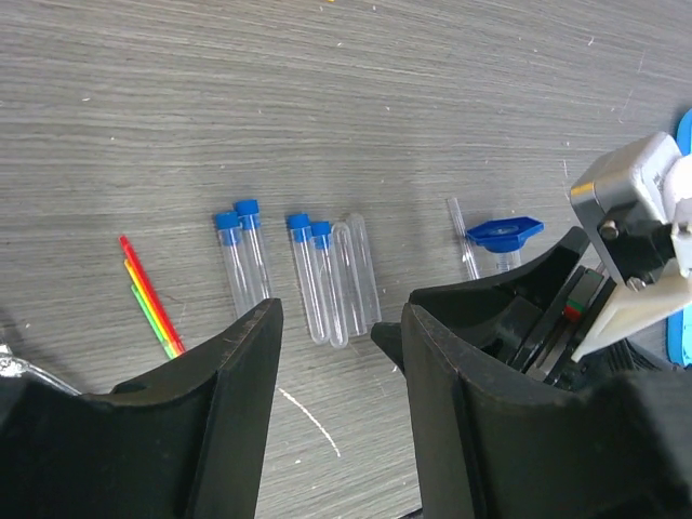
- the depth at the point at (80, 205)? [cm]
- 21.5 centimetres
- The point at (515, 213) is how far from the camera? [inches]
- 14.6 inches
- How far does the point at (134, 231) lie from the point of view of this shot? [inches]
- 8.9 inches
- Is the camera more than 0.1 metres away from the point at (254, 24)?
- yes
